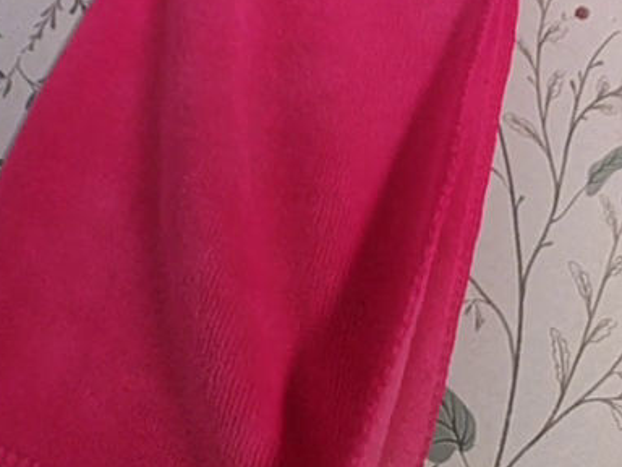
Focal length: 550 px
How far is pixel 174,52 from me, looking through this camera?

162 mm

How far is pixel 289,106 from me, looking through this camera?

157 mm

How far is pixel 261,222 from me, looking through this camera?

145 mm

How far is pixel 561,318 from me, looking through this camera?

148 mm

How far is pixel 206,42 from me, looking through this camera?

161 mm

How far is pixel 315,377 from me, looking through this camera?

133 mm

